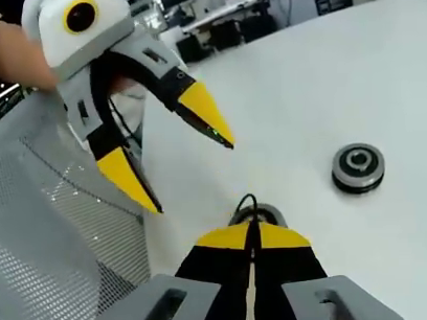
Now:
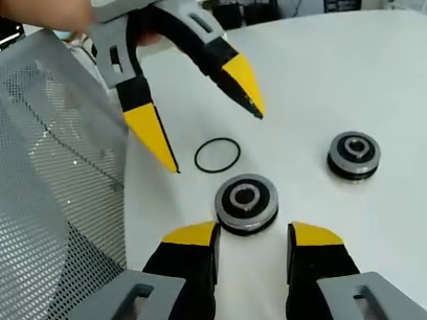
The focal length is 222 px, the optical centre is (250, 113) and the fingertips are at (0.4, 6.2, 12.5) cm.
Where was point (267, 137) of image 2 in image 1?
[268, 161]
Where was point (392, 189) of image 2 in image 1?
[399, 196]
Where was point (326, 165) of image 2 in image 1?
[331, 183]
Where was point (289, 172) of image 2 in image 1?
[294, 194]
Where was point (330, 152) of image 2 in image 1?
[333, 169]
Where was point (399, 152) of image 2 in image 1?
[404, 154]
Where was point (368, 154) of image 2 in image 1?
[372, 165]
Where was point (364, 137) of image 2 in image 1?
[366, 148]
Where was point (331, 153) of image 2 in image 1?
[334, 170]
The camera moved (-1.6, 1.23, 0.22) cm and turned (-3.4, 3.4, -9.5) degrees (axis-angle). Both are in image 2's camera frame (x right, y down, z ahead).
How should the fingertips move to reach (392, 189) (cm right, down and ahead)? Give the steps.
Same point in image 1: (399, 196)
Lens distortion: noticeable, but triangulation still works here
Corrected for the turn = (399, 196) rotated by (3.4, -3.4, 9.5) degrees = (364, 200)
Parallax in x = 364 - 392 = -28 px
Pixels from centre = 364 - 250 = 114 px
Depth = (focal length · move right - pixels from centre · move ahead) / parallax = (222 · (-1.6) - 114 · 0.22) / (-28) = (-355.2 - 25.08) / (-28) = -380.28 / (-28) = 13.6 cm
Right of the camera ≈ 10.8 cm
Down from the camera ≈ 5.8 cm
Offset = (right, down, depth) - fingertips = (10.8, 5.8, 13.6) - (0.4, 6.2, 12.5) = (10.4, -0.4, 1.1) cm
Would the fingertips close on that exact spot? no
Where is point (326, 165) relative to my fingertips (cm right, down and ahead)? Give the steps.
Same point in image 1: (331, 183)
Lens distortion: noticeable, but triangulation still works here
Corrected for the turn = (331, 183) rotated by (3.4, -3.4, 9.5) degrees = (304, 179)
Parallax in x = 304 - 326 = -22 px
Pixels from centre = 304 - 250 = 54 px
Depth = (focal length · move right - pixels from centre · move ahead) / parallax = (222 · (-1.6) - 54 · 0.22) / (-22) = (-355.2 - 11.88) / (-22) = -367.08 / (-22) = 16.7 cm
Right of the camera ≈ 6.0 cm
Down from the camera ≈ 4.2 cm
Offset = (right, down, depth) - fingertips = (6.0, 4.2, 16.7) - (0.4, 6.2, 12.5) = (5.6, -2.0, 4.2) cm
Would the fingertips close on that exact spot? no
